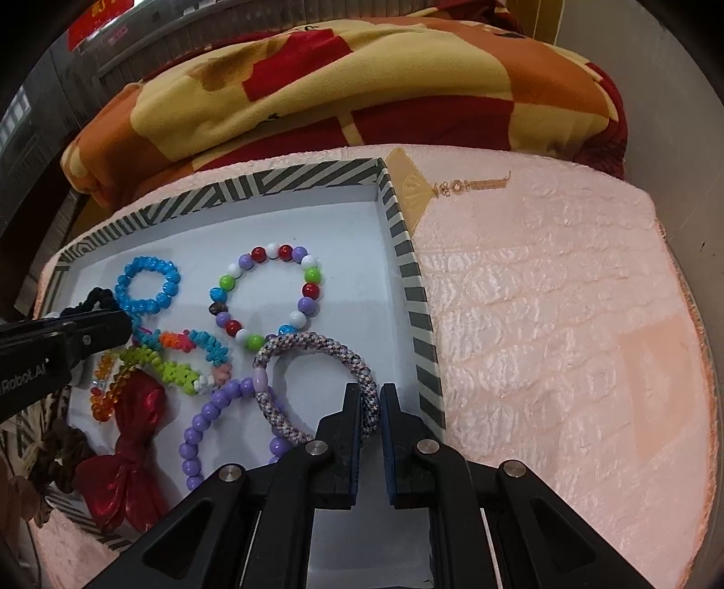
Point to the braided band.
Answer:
(325, 349)

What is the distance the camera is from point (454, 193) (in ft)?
0.591

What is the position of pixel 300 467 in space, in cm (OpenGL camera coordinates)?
(-1.8, -4.0, -6.7)

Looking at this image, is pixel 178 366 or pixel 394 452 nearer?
pixel 394 452

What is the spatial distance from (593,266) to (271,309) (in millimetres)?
236

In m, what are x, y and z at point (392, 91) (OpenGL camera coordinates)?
(0.020, 0.166, -0.151)

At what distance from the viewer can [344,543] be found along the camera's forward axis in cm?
10.0

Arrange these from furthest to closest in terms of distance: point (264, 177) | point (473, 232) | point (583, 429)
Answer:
1. point (473, 232)
2. point (264, 177)
3. point (583, 429)

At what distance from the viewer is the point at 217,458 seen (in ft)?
0.381

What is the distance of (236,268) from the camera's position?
15.5 centimetres

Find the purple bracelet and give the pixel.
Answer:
[211, 425]

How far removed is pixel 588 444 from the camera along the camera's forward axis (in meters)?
0.114

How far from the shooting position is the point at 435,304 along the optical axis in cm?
15.3

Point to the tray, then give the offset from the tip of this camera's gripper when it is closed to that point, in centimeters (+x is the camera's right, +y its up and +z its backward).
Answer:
(414,289), offset (2.0, 5.0, 1.0)

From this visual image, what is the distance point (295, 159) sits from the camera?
174mm

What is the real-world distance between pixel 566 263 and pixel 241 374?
22.6 cm

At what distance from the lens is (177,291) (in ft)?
0.512

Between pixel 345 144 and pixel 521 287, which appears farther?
pixel 345 144

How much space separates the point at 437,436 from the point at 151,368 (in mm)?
163

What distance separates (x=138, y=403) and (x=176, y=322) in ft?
0.191

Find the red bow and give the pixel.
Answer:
[128,461]
